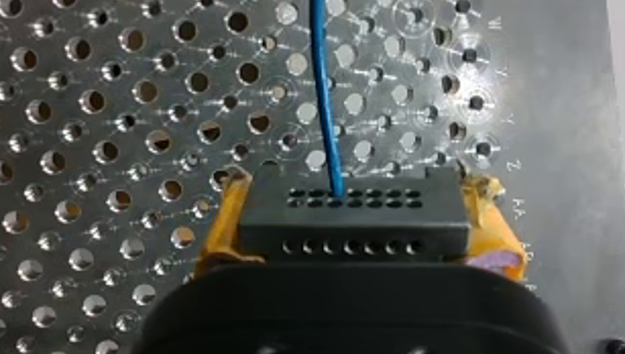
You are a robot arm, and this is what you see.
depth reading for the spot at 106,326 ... 258 mm
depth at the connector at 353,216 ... 109 mm
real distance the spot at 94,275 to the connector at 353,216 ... 176 mm
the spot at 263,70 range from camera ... 241 mm
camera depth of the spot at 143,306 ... 257 mm
